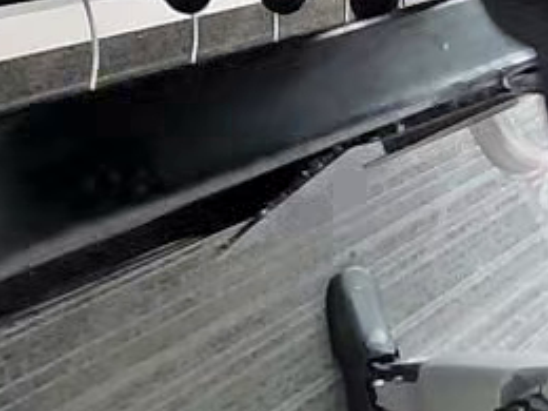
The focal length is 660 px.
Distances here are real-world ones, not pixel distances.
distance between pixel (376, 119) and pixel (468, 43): 2.8 cm.
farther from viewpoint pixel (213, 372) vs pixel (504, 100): Pixel (213, 372).
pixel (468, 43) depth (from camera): 13.3 cm.
